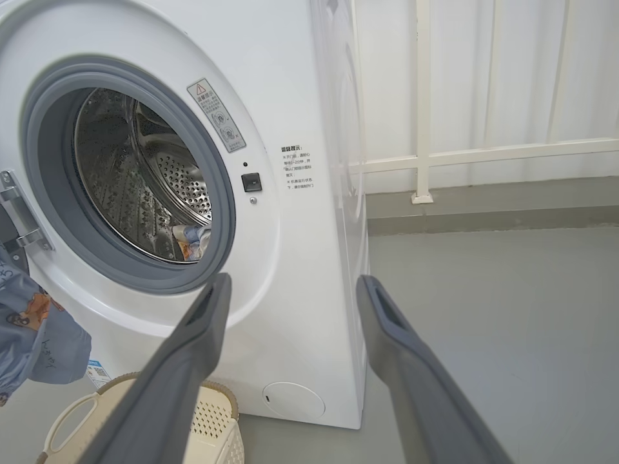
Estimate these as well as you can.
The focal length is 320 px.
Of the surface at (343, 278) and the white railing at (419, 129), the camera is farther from the white railing at (419, 129).
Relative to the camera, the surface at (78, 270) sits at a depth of 51.5 centimetres.
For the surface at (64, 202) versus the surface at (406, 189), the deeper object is the surface at (406, 189).
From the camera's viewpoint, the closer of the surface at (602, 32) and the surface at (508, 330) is the surface at (508, 330).
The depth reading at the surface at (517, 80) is 96.7 centimetres.
